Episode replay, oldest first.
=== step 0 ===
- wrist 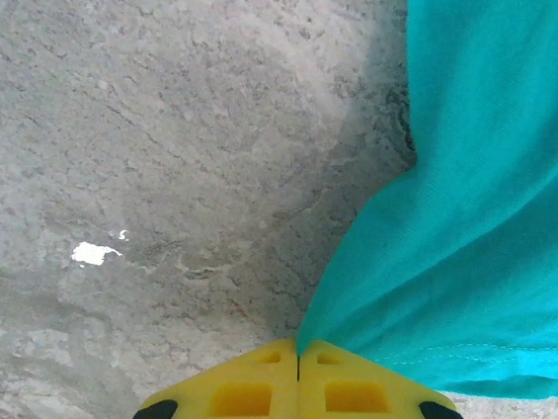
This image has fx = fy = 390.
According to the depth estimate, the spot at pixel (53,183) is 9.0 cm from the camera.
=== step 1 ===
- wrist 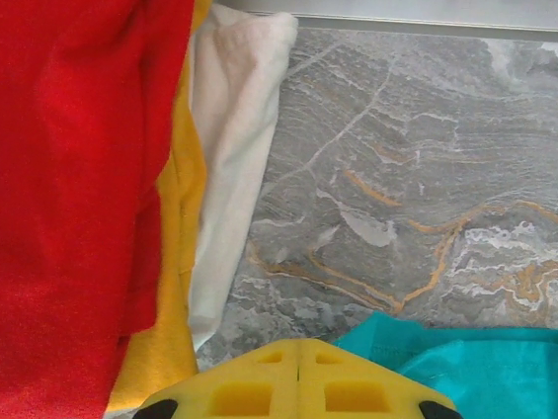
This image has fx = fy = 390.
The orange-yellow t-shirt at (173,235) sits 14.4 cm from the camera.
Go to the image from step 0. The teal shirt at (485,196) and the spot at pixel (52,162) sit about 10.6 cm from each other.
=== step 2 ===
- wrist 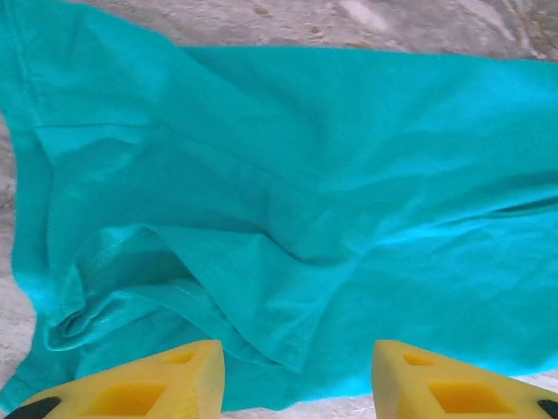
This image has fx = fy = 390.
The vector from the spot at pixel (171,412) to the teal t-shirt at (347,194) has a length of 14.7 cm.
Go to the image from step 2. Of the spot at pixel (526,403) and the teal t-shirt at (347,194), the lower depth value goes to the spot at pixel (526,403).
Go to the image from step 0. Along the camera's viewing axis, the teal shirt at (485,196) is 9.9 cm out.
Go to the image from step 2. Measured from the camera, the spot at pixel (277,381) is 19.7 cm away.
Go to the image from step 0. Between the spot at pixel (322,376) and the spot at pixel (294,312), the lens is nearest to the spot at pixel (322,376).
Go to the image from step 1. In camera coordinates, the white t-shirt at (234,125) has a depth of 17.1 cm.
